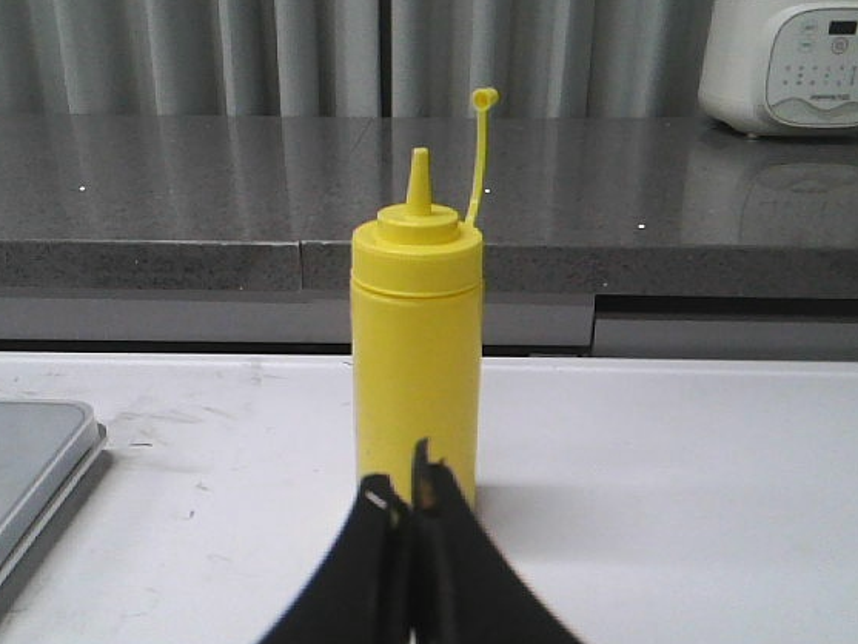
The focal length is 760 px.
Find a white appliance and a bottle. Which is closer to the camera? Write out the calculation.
White appliance: at (797, 50), depth ≈ 85.9 cm
Bottle: at (416, 355), depth ≈ 33.6 cm
Comparison: 33.6 < 85.9
Answer: bottle
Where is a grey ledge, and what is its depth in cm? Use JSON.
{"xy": [137, 201], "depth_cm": 68.1}
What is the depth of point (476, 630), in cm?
7.2
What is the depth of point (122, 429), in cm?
50.2
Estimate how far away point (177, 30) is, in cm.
112.2
